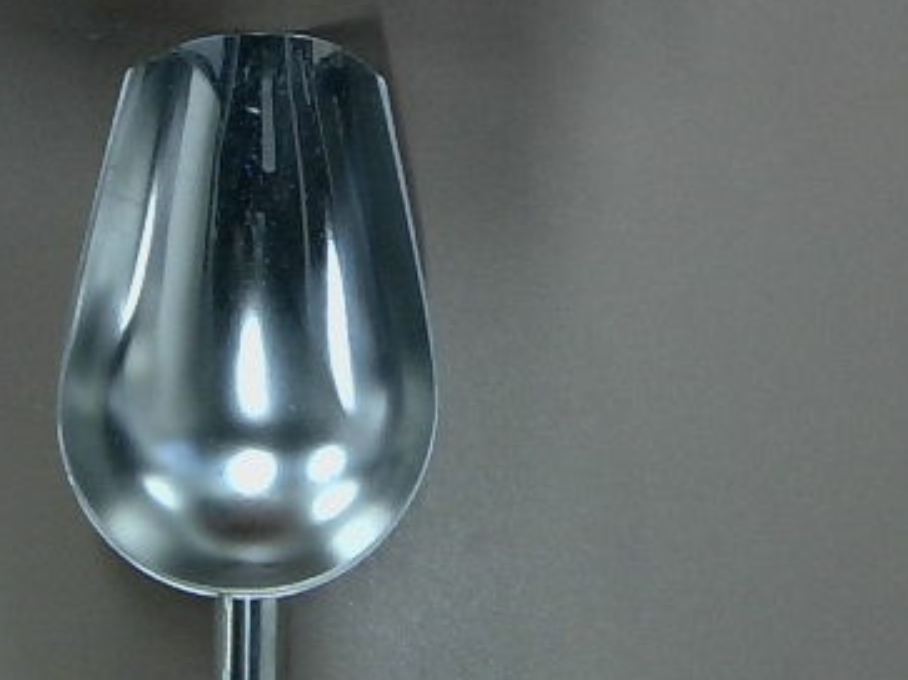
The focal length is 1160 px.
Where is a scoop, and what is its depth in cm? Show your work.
Position in the image: (248, 366)
Opposite edges: (58, 410), (433, 410)
Size in pixels = 433 − 58 = 375 px
Actual size ≈ 9.7 cm
Distance = focal length × actual size ÷ size in pixels = 1160 × 9.7 ÷ 375 = 30.0 cm
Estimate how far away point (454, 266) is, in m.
0.33
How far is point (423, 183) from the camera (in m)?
0.33
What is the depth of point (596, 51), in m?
0.33
